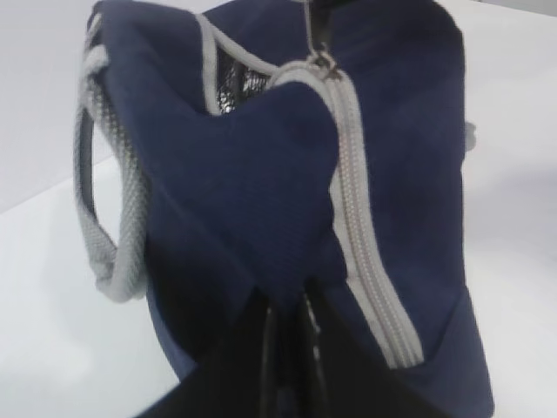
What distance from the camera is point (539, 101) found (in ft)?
1.66

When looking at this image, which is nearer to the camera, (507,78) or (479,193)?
(479,193)

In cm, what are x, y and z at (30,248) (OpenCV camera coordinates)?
(-25.4, 5.5, 44.3)

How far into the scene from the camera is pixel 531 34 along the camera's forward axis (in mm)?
628

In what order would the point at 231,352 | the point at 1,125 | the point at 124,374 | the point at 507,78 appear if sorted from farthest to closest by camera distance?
the point at 507,78, the point at 1,125, the point at 124,374, the point at 231,352

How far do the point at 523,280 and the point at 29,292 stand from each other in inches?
16.98

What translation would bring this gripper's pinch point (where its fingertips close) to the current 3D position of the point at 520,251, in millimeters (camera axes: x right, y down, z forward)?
(200, 12, 244)

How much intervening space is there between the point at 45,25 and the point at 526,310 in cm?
47.2

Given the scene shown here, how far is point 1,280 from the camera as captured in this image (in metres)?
0.42

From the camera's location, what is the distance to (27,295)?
0.40m

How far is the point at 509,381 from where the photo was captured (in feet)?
0.95

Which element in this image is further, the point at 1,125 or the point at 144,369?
the point at 1,125

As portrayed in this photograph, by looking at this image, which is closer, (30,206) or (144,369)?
(144,369)

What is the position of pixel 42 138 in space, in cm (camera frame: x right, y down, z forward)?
(-25.0, -5.9, 45.6)

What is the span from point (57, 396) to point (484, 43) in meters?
0.66

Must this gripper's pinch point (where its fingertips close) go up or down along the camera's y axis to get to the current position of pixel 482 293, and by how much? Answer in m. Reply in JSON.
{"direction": "down", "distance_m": 0.042}

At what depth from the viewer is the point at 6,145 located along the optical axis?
44.1 centimetres

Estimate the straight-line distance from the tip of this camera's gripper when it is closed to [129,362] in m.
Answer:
0.27

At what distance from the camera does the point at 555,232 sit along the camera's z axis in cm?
37.2

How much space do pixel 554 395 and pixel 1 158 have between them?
1.708 ft

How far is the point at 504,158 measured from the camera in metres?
0.45

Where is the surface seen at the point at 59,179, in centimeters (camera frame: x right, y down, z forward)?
(-25.1, -1.7, 49.6)

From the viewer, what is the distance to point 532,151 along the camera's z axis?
17.69 inches

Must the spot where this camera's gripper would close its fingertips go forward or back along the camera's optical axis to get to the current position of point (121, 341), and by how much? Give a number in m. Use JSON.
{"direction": "forward", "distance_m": 0.232}

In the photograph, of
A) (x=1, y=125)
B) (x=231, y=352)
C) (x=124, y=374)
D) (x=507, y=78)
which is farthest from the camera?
(x=507, y=78)

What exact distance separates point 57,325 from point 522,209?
0.43 m

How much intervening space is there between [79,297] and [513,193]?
0.41 metres
